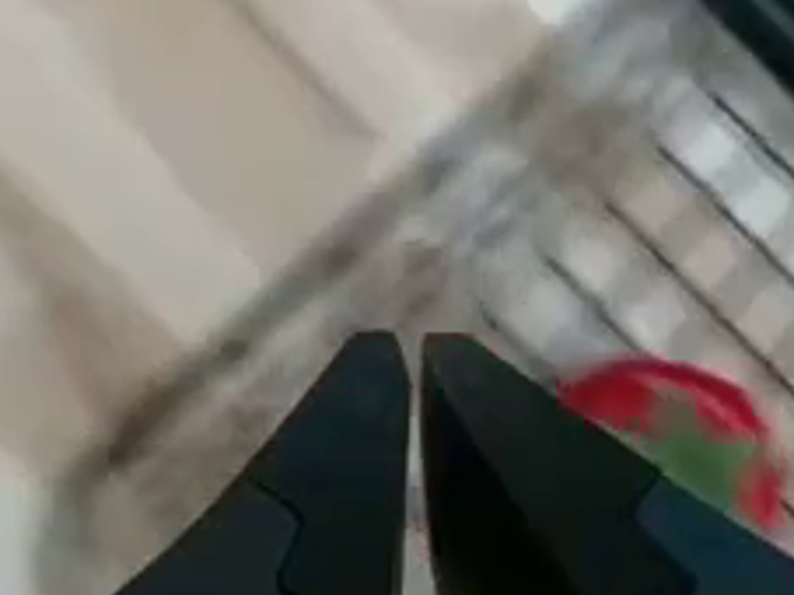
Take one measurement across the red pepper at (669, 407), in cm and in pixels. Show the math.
Physical span ≈ 5.4 cm
Edges: (605, 363), (786, 489)
Apparent span = √((786 - 605)² + (489 - 363)²) = 221 px
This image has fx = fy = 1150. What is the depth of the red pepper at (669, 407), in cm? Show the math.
Distance from the camera = focal length · physical span / apparent span = 1150 · 5.4 / 221 = 28.1 cm
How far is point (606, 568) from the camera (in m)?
0.06
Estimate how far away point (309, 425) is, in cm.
8.3
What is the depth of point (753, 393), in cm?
35.3
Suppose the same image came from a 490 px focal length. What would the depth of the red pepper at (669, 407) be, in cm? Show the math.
Distance from the camera = focal length · physical span / apparent span = 490 · 5.4 / 221 = 12.0 cm
